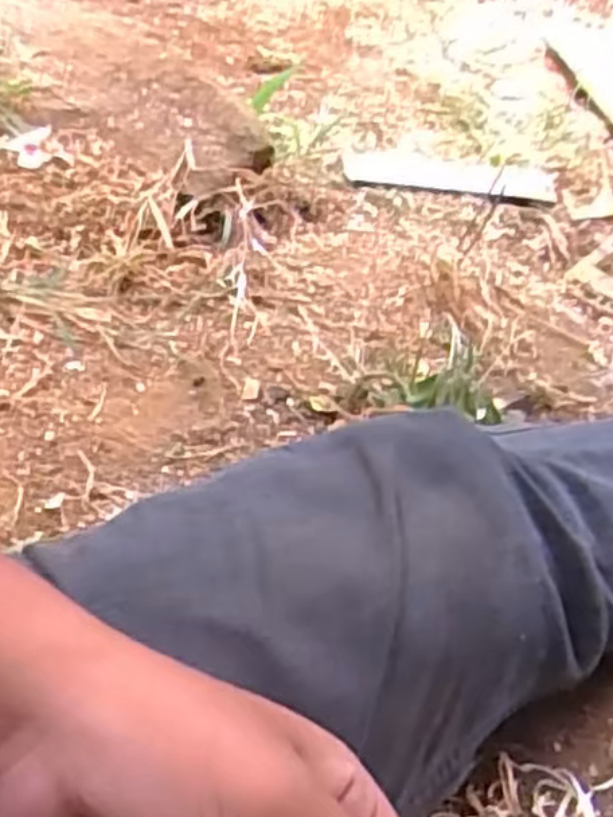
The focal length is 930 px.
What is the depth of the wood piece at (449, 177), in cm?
145.0
